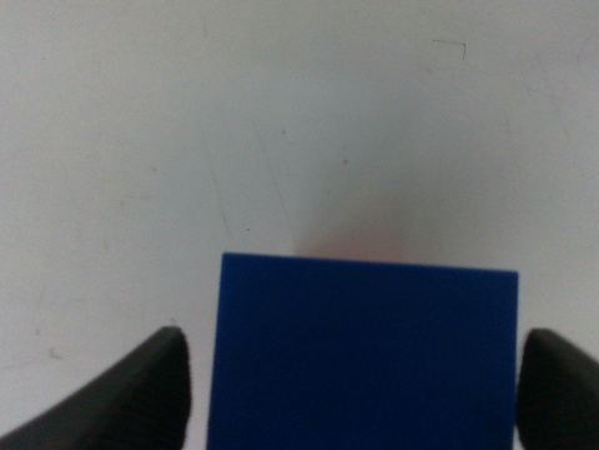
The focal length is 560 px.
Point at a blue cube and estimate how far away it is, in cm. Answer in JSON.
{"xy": [363, 356], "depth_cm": 11.0}
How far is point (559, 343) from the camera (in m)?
0.106
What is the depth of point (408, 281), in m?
0.112
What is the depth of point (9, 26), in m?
0.244
